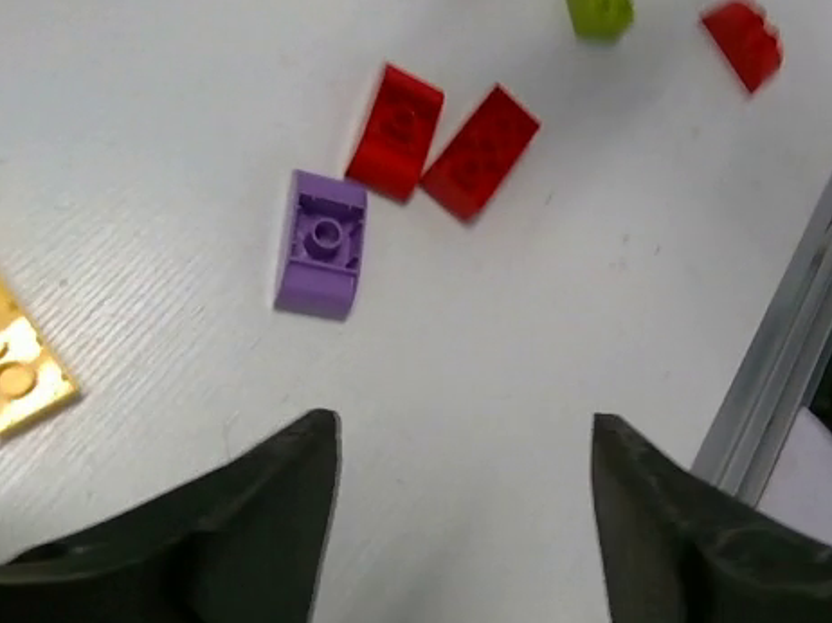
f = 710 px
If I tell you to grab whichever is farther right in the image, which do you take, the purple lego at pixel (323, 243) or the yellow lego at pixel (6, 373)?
the purple lego
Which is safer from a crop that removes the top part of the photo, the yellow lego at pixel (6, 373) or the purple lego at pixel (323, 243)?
the yellow lego
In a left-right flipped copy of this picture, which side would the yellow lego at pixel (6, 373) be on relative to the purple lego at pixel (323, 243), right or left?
right
